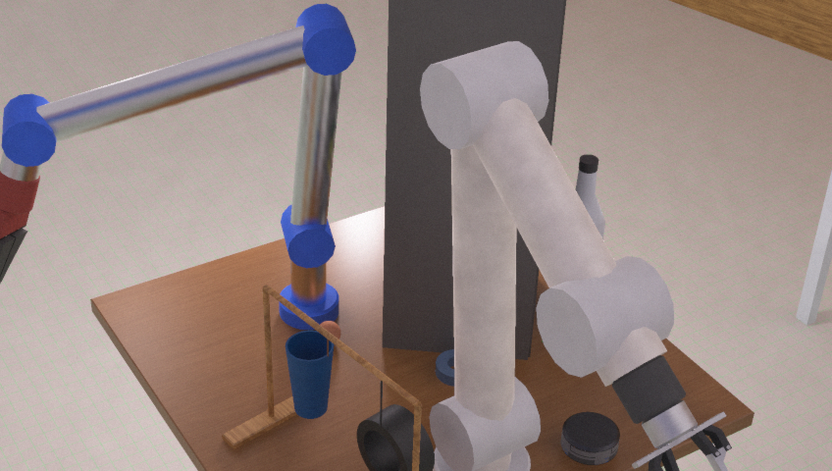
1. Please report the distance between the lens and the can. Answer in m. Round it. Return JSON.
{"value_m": 2.0}
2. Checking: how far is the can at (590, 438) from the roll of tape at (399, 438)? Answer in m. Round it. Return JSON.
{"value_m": 0.3}
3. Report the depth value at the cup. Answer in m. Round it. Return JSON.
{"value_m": 1.8}
